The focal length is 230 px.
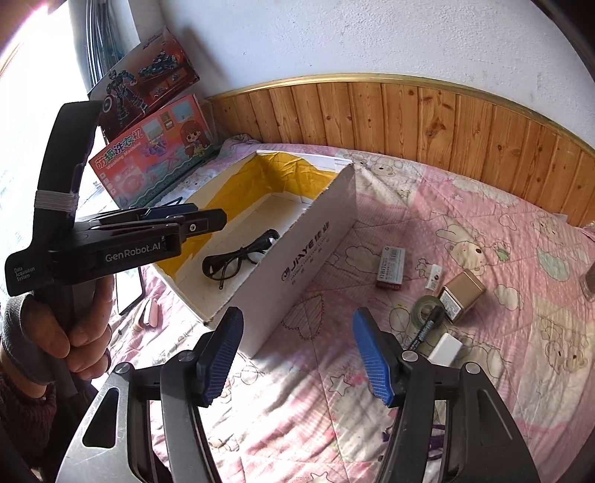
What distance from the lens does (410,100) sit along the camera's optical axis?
40.1cm

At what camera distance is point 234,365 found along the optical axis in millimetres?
275

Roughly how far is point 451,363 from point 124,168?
3.226 ft

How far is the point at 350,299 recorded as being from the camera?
1.016 feet

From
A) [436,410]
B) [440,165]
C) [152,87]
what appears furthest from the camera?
[152,87]

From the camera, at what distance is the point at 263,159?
0.442m

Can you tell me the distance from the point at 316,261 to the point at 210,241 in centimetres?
22.6

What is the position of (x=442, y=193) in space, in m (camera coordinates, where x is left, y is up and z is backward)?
(-0.314, 0.126, -0.412)

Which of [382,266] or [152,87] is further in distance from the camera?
[152,87]

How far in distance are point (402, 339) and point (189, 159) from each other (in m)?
0.921

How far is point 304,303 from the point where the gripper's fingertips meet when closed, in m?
0.197

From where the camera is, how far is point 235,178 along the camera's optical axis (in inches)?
17.02

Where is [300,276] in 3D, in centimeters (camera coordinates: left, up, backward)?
(-0.4, -3.3, -30.4)

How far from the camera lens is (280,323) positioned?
1.012 ft

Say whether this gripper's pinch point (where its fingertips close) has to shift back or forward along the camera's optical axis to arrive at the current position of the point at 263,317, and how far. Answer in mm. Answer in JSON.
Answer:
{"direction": "forward", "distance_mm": 135}

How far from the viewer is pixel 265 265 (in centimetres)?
23.1

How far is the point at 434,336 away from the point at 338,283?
159 millimetres

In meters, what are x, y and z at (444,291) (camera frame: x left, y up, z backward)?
(-0.187, -0.050, -0.244)

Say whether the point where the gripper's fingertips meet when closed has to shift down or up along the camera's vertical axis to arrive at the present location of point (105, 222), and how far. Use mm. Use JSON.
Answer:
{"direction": "up", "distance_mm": 60}

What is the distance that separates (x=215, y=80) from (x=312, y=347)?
0.930m

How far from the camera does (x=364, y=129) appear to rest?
53.5 cm

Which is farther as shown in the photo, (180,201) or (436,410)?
(180,201)

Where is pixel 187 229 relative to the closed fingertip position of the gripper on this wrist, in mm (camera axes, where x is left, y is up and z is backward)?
(76, 52, -15)

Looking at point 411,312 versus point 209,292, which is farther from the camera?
point 209,292

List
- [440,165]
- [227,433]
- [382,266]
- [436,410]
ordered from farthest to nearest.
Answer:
[440,165] > [382,266] > [227,433] > [436,410]

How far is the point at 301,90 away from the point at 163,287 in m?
0.619

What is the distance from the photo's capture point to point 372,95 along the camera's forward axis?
445mm
